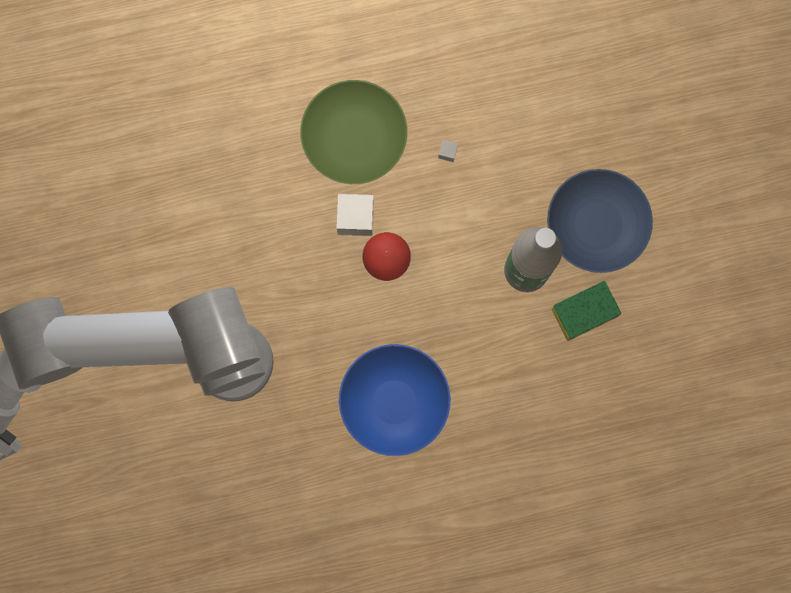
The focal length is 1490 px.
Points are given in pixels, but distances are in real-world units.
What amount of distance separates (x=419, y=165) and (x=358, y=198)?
0.451 ft

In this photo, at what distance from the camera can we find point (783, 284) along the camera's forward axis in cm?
249.7

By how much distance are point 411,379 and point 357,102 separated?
18.89 inches

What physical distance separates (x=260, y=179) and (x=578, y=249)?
21.61 inches

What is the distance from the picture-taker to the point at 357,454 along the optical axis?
245.4cm

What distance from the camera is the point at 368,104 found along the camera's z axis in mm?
2527

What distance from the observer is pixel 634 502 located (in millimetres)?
2445

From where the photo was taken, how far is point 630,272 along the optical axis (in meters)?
2.499

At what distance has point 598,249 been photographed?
2.499 meters

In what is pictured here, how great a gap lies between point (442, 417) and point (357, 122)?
0.523 meters

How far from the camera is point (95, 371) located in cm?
247.0

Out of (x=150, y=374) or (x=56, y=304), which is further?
(x=150, y=374)

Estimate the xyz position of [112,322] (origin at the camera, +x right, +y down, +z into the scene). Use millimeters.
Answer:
(-407, 37, 2140)

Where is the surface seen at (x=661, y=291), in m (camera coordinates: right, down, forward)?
(0.445, -0.009, 2.495)

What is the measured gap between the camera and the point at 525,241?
228.4cm

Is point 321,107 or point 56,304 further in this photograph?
point 321,107

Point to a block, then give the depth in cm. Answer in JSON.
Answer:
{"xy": [355, 214], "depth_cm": 245.1}
